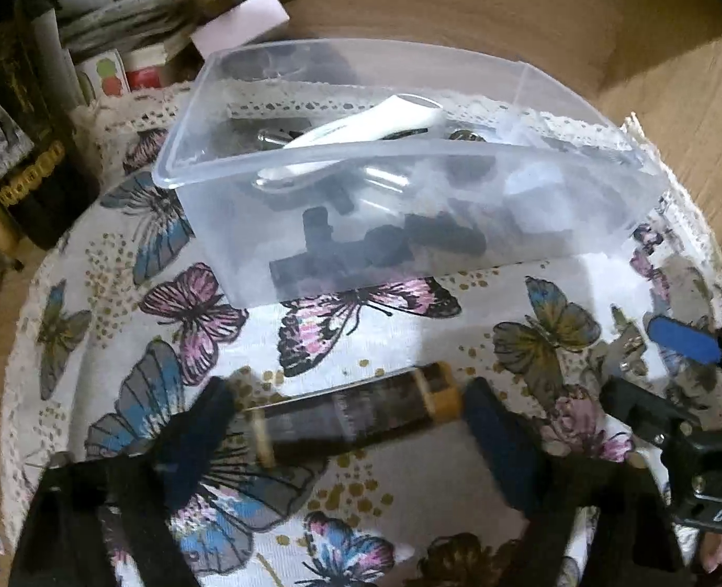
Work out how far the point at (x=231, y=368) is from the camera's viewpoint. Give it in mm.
That's 114mm.
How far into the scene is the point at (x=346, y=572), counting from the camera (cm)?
Close to 7.9cm.
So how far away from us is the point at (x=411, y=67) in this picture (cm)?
About 20.0cm from the camera.
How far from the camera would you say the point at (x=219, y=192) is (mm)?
Approximately 78mm.
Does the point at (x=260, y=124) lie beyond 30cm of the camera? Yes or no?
no
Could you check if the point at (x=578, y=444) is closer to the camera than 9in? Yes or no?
yes
